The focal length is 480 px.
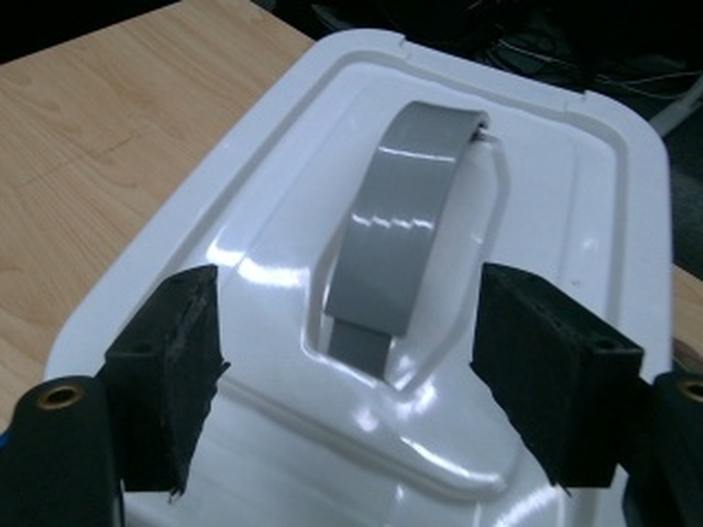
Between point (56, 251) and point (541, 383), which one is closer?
point (541, 383)

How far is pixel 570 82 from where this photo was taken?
1657 mm

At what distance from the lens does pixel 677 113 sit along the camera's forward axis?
5.171 ft

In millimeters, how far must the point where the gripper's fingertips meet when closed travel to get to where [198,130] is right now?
316

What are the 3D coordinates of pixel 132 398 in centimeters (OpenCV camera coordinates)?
(-3.1, 1.9, 6.6)

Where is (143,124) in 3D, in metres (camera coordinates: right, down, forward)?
(-0.170, -0.114, 0.376)

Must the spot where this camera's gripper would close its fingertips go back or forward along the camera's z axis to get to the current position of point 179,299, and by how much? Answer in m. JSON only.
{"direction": "back", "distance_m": 0.031}

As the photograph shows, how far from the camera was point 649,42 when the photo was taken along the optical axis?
5.739 ft

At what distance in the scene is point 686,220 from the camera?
1.352 metres

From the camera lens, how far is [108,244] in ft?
1.002

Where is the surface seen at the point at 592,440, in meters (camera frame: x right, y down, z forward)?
(0.036, 0.027, 0.075)

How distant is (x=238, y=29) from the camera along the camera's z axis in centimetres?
47.3

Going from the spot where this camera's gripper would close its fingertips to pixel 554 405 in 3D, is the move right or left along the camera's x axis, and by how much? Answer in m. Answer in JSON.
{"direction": "right", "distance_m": 0.034}

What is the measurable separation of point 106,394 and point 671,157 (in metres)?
1.773

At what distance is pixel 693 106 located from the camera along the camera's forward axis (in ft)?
5.256

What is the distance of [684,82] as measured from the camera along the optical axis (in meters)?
1.717

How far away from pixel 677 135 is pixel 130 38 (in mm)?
1673

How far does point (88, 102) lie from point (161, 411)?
1.327 ft

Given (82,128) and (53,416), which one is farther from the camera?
(82,128)

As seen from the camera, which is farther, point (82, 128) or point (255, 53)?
point (255, 53)

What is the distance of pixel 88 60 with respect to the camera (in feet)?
1.364

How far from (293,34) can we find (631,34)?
1.650 m

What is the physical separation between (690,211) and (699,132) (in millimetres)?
393

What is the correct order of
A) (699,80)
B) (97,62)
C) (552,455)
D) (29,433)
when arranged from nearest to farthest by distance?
(29,433) → (552,455) → (97,62) → (699,80)

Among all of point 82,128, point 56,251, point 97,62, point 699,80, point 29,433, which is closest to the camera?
point 29,433

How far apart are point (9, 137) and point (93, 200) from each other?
103 millimetres

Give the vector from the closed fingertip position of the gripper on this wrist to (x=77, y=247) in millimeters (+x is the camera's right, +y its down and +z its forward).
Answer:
(-180, -18, 188)
